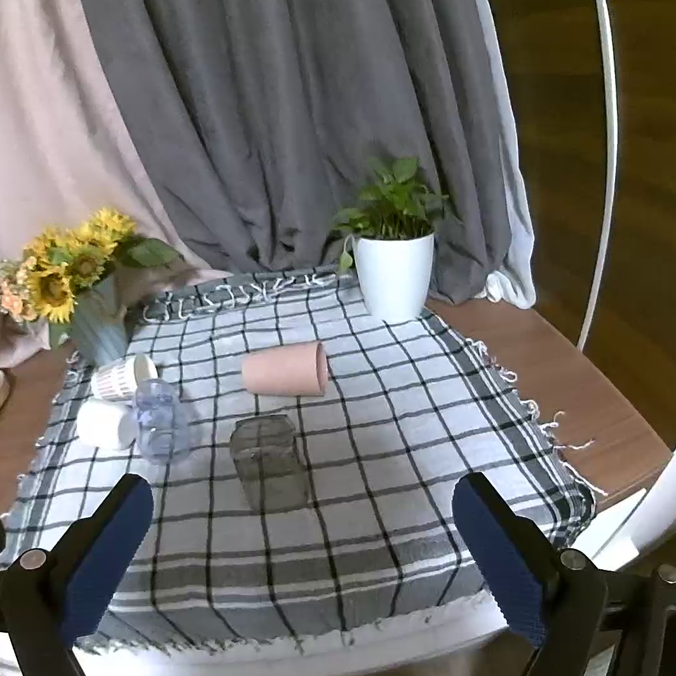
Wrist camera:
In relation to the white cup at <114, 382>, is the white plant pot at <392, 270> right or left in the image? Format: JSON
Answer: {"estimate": "right"}
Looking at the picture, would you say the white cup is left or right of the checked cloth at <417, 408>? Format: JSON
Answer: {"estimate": "left"}
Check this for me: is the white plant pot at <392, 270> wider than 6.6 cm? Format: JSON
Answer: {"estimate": true}
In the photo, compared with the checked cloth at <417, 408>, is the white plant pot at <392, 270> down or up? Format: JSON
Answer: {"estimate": "up"}
